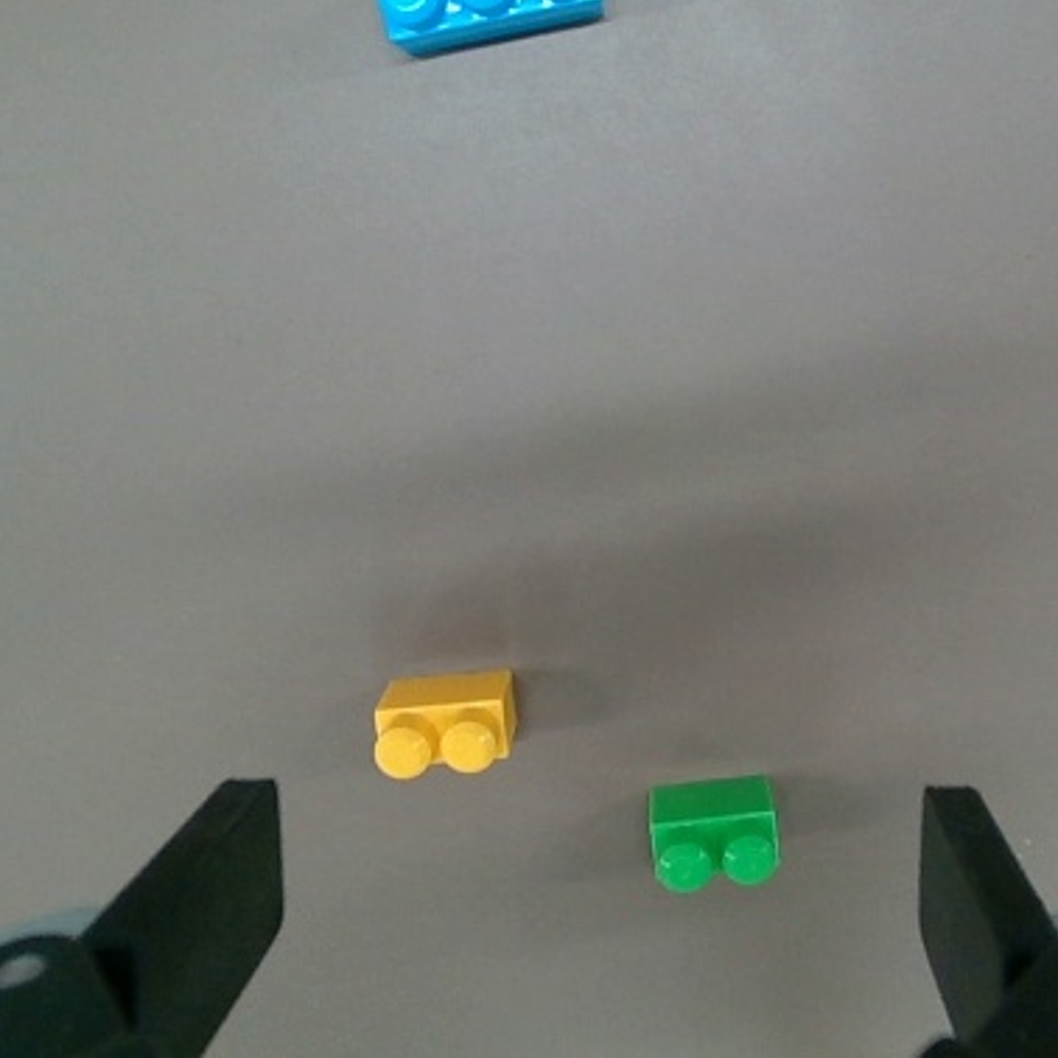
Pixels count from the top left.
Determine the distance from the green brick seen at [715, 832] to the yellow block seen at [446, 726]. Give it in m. ~0.144 meters
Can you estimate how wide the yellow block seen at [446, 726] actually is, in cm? ~6.8 centimeters
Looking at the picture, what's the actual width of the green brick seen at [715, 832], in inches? ~2.5 inches
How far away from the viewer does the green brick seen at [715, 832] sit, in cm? ~54.1 centimeters
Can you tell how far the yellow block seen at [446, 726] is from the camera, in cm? ~52.0 centimeters
